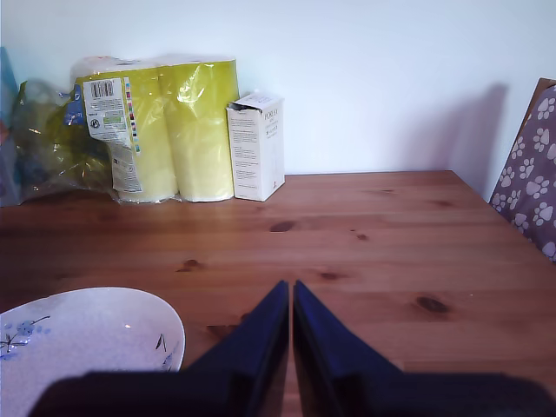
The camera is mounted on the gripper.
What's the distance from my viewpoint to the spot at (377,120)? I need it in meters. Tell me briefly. The spot at (377,120) is at a depth of 0.688 meters.
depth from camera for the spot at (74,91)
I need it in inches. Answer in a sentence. Measured from the camera, the spot at (74,91) is 23.3 inches away.
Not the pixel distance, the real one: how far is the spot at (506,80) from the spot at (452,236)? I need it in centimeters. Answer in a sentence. A straight line from the spot at (506,80) to the spot at (452,236) would be 32.8 centimeters long.
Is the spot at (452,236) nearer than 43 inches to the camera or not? Yes
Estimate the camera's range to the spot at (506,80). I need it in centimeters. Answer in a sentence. Looking through the camera, the spot at (506,80) is about 66.0 centimeters away.
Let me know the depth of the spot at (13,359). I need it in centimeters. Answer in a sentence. The z-distance from the camera to the spot at (13,359) is 33.1 centimeters.
